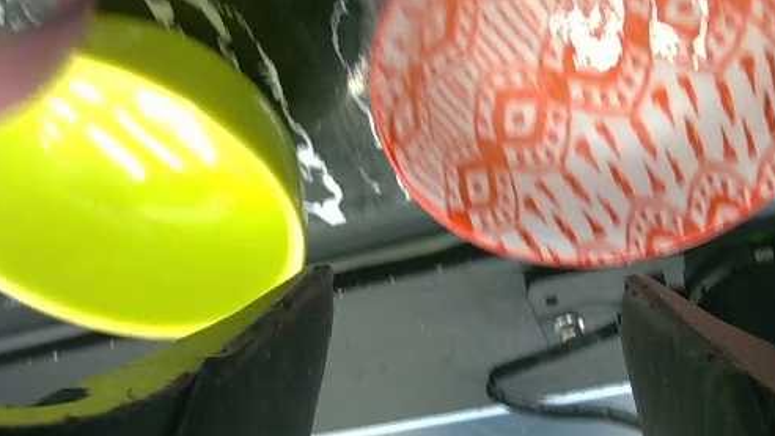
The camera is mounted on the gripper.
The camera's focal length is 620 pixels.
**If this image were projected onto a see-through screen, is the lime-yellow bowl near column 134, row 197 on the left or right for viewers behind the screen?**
right

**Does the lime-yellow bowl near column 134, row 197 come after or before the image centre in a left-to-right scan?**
before

